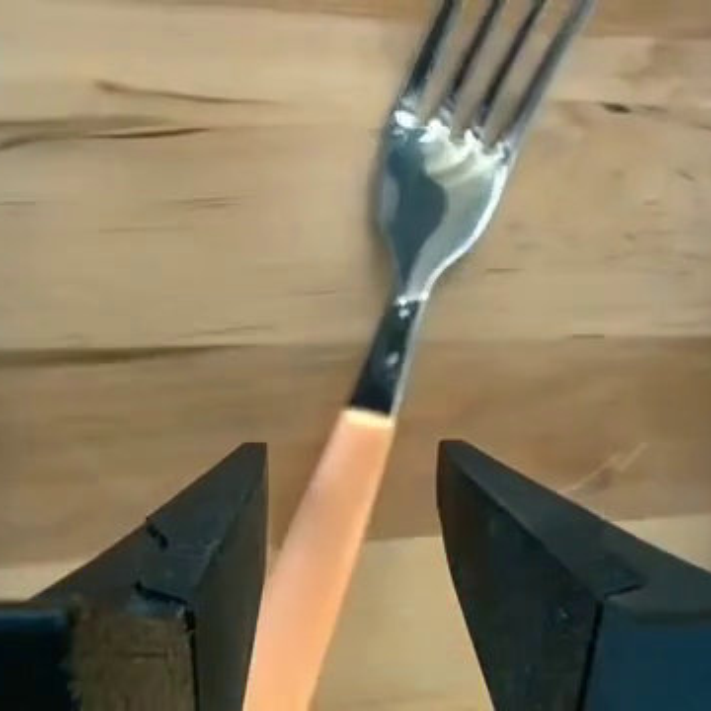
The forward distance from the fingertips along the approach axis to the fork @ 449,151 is 2.6 cm.
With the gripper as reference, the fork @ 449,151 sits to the right.
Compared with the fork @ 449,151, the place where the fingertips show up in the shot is lower.
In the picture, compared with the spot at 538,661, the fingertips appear higher.
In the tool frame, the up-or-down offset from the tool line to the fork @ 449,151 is 5.0 cm up.
